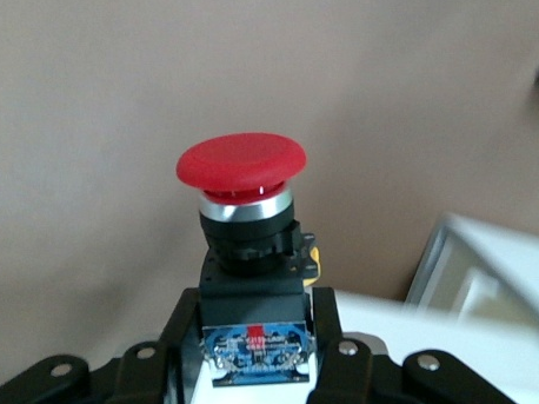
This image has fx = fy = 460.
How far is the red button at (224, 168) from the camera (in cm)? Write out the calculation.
Actual size ≈ 3.9 cm
Opposite edges: (177, 168), (303, 168)
Size in the image = 303 - 177 = 126 px
Depth = focal length × actual size / size in the image = 460 × 3.9 / 126 = 14.2 cm
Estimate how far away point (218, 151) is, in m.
0.146
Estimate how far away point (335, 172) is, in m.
0.386
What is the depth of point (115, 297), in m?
0.403
